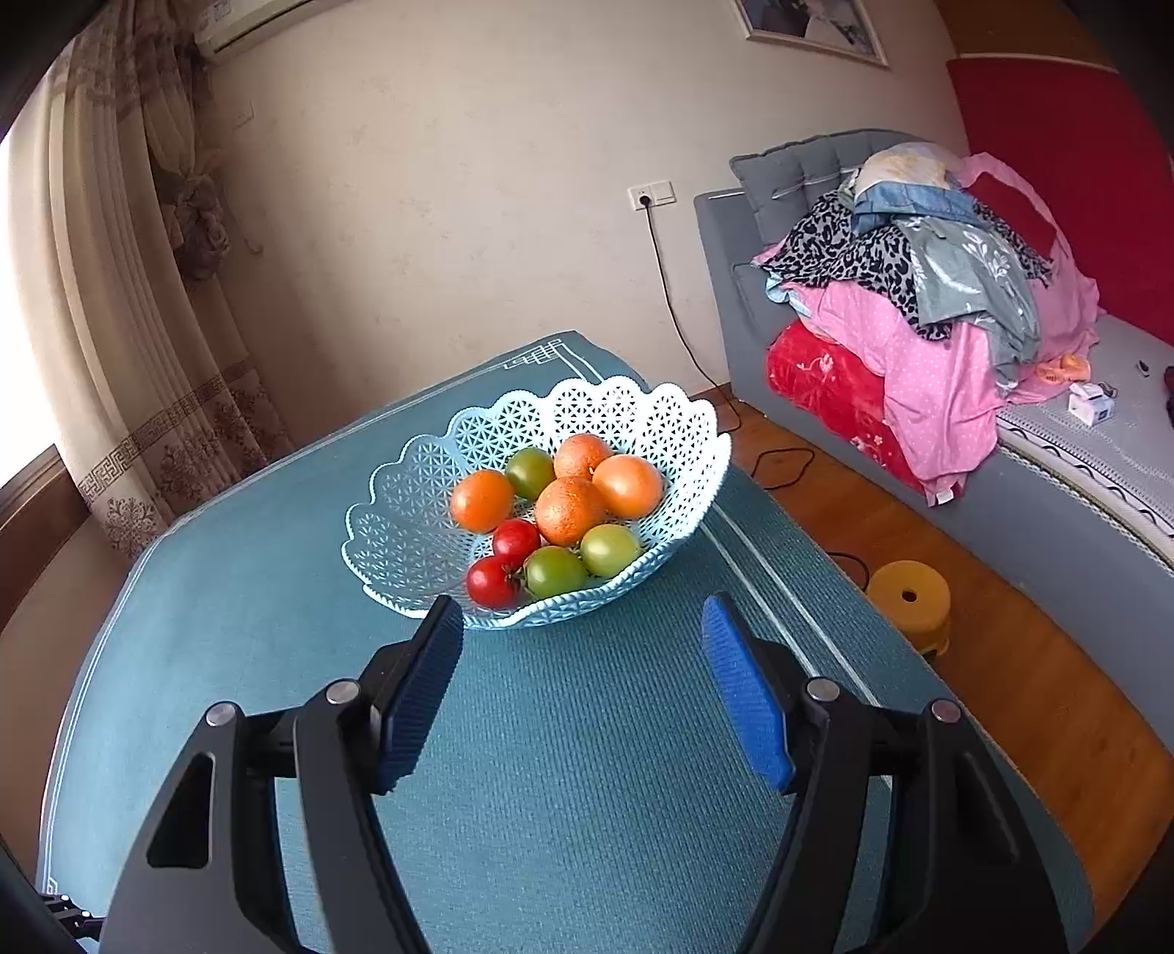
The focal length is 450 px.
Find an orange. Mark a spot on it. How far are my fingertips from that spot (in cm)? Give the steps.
Where the fingertips would meet: at (587, 609), depth ≈ 12.9 cm
Orange: at (483, 498), depth ≈ 26.8 cm
Ahead = object depth − fingertip depth = 26.8 − 12.9 = 13.9 cm
Right of the fingertips ≈ -6.1 cm
Down from the fingertips ≈ -2.8 cm
Distance = √(ahead² + right² + down²) = √(13.9² + (-6.1)² + (-2.8)²) = 15.4 cm
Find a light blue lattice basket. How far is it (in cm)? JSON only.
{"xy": [409, 555], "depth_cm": 24.5}
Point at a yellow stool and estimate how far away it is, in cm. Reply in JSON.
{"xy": [907, 591], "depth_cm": 72.5}
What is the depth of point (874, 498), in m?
1.109
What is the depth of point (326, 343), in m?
1.313
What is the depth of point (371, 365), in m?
1.403
